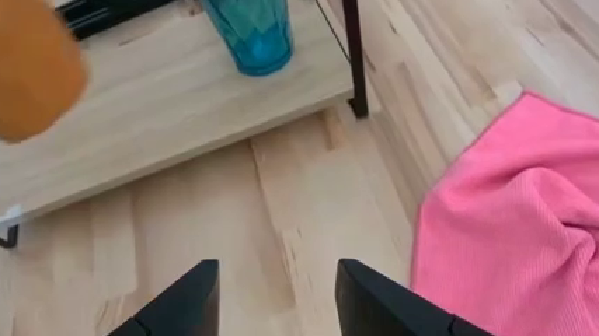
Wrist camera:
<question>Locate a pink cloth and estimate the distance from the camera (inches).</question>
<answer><561, 252>, 12.8 inches</answer>
